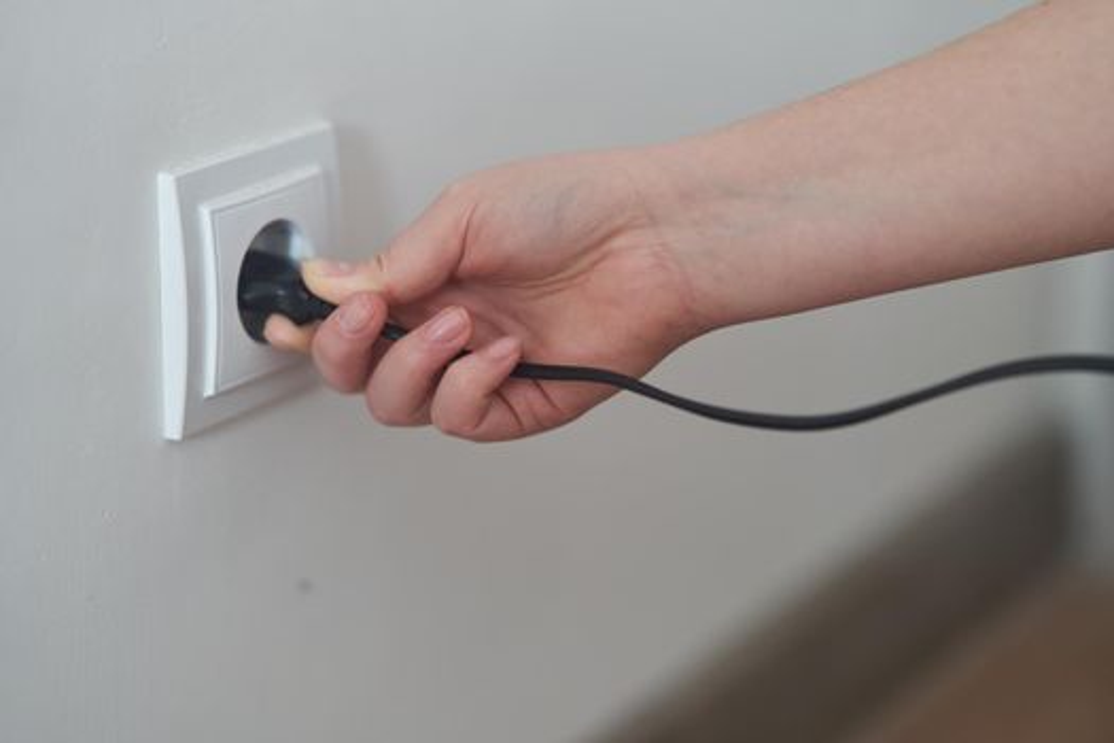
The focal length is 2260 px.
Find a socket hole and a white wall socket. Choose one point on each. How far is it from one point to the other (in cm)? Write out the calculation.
Socket hole: pixel (268, 268), depth ≈ 71.2 cm
White wall socket: pixel (213, 270), depth ≈ 68.6 cm
Difference across the image ≈ 1.4 cm
Depth difference = 71.2 − 68.6 = 2.6 cm
Straight-line distance = √(difference across the image² + depth difference²) = √(1.4² + 2.6²) = 3.0 cm
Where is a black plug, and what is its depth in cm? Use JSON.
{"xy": [274, 294], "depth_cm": 70.4}
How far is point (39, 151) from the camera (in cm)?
63.7
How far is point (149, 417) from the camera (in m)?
0.687
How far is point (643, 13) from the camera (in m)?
0.847
